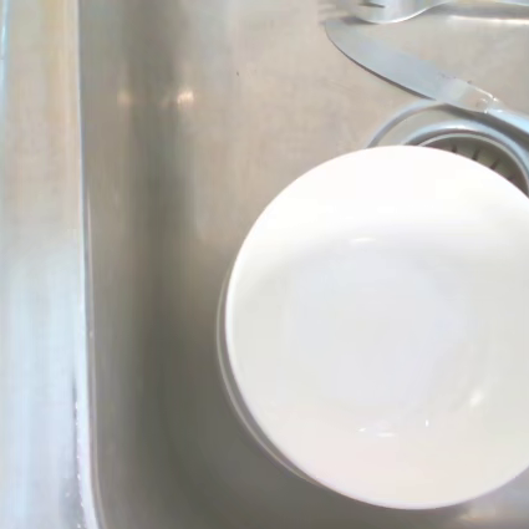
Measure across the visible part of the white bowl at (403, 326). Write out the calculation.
Actual size ~ 15.0 cm
Edge pixels: (326, 487), (485, 168)
Apparent size = sqrt((485 - 326)**2 + (487 - 168)**2) = 356 px
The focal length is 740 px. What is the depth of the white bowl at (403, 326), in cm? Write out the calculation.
Distance = focal length * actual size / apparent size = 740 * 15.0 / 356 = 31.2 cm
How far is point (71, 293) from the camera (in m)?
0.220
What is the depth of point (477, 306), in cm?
32.7
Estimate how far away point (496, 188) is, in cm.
32.1
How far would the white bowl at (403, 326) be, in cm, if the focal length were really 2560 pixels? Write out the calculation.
Distance = focal length * actual size / apparent size = 2560 * 15.0 / 356 = 107.9 cm
